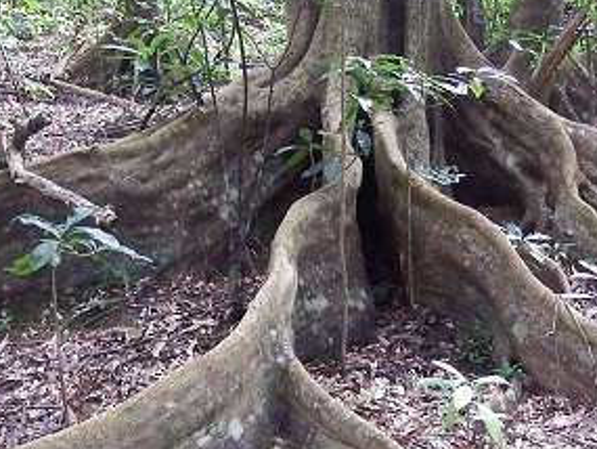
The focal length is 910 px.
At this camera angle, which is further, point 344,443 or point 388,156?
point 388,156

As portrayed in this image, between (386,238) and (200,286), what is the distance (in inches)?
49.1

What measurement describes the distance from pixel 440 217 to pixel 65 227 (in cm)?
231

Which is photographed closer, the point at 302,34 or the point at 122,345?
the point at 122,345

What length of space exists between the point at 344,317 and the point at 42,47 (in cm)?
934

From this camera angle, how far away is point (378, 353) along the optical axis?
538cm

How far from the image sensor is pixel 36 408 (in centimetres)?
467

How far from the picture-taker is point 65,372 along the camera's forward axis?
4.98m

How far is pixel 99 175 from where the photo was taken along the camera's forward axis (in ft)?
19.4

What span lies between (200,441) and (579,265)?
117 inches

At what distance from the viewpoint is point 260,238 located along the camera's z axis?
610 centimetres

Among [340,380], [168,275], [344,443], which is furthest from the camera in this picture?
[168,275]

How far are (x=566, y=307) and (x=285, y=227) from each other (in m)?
1.51

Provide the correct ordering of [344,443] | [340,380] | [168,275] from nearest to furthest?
1. [344,443]
2. [340,380]
3. [168,275]

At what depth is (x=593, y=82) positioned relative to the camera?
317 inches

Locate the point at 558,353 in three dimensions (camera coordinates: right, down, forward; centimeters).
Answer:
(131, 64, 484)

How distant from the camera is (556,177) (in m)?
6.22

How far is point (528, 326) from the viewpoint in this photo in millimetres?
4980

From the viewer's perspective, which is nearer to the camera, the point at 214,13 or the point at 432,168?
the point at 214,13

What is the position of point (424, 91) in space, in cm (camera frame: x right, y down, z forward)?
(82, -89, 608)

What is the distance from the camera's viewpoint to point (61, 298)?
5.91 meters

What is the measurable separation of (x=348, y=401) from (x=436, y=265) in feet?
3.96

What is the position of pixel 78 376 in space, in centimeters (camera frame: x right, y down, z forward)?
(-121, 83, 496)
